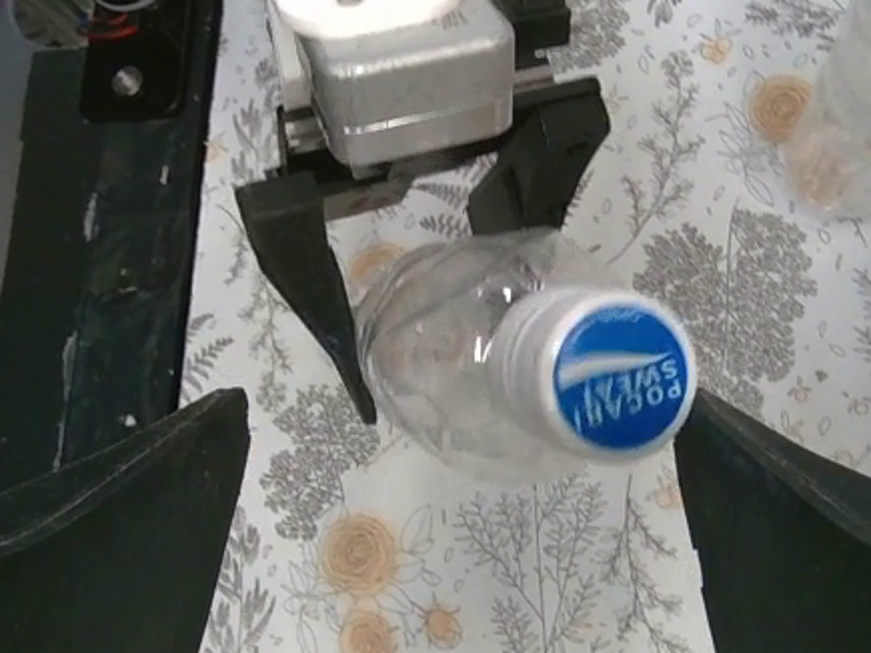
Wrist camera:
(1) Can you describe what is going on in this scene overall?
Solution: A clear plastic bottle with a white and blue cap is positioned between the black fingers of a silver and black robotic gripper. Beneath them is a white surface printed with grey plants and orange flowers. Dark gripper jaws show at the lower corners, and a dark strip runs along the left side.
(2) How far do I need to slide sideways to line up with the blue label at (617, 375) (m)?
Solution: right by 0.027
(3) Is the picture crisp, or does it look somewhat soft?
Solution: It looks somewhat soft and slightly blurry.
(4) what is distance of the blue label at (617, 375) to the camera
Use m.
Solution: 0.131
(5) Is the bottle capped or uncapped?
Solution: The bottle is capped.
